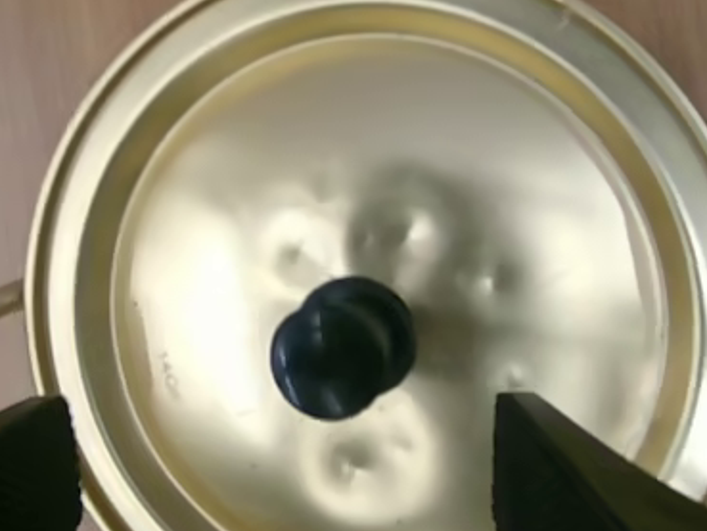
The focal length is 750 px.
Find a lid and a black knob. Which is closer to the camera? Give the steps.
Lid: pixel (416, 129), depth ≈ 17.0 cm
Black knob: pixel (343, 347), depth ≈ 14.3 cm
Depths: 14.3 < 17.0
Closer: black knob
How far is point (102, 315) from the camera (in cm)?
19.2
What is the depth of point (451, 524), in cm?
17.2
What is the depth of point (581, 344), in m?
0.163
